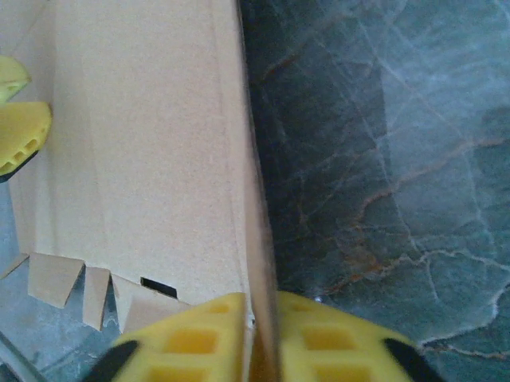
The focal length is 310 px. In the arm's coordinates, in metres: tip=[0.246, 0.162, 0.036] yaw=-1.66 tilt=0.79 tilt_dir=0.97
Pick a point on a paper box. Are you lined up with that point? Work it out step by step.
Paper box: pixel (152, 159)
Going straight down, the gripper lands at: (299, 283)
Offset right in the picture: about -0.082 m
Offset up in the picture: about 0.044 m
Picture right, in the arm's axes = (cos(yaw), sin(yaw)) = (cos(-1.66), sin(-1.66)) = (-0.089, -0.996)
Picture up, in the arm's axes = (-sin(yaw), cos(yaw)) = (0.996, -0.089)
Move = offset right * picture right + offset up * picture up = -0.082 * (-0.089, -0.996) + 0.044 * (0.996, -0.089) = (0.051, 0.078) m
Target = tip + move = (0.246, 0.162) + (0.051, 0.078) = (0.297, 0.240) m
Length of the move = sqrt(0.051^2 + 0.078^2) = 0.093 m
Lined up (within 0.02 m)? 0.093 >= 0.02, so no
